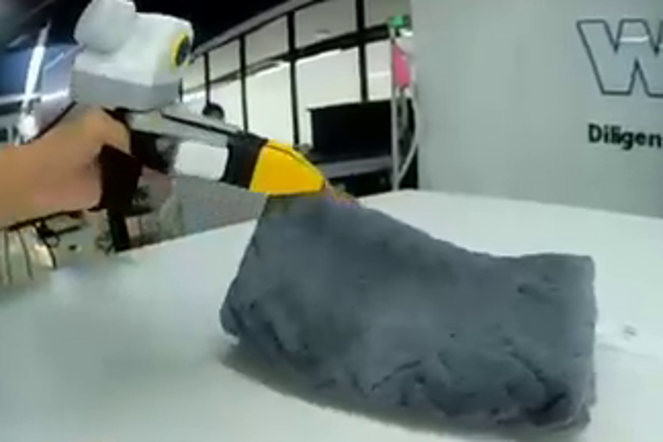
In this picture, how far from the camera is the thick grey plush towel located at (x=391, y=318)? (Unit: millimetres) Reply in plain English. The estimated depth of the thick grey plush towel located at (x=391, y=318) from the camera is 267 millimetres.
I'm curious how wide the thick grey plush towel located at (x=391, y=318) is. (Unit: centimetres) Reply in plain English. To fit around the thick grey plush towel located at (x=391, y=318), the fingers should spread 10.9 centimetres.
